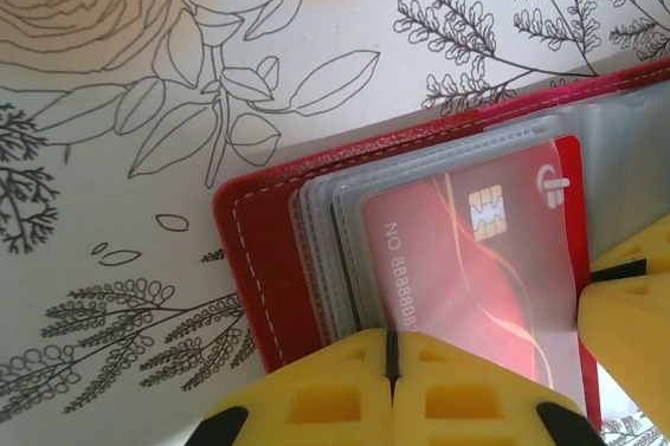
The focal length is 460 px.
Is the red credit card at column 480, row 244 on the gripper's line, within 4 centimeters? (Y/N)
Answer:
Y
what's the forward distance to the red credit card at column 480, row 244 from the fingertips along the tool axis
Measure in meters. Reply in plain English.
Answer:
The remaining forward travel before the fingers are even with the red credit card at column 480, row 244 is 0.013 meters.
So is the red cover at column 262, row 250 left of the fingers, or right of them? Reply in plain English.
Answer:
To grasp the red cover at column 262, row 250, the jaws have to slide left.
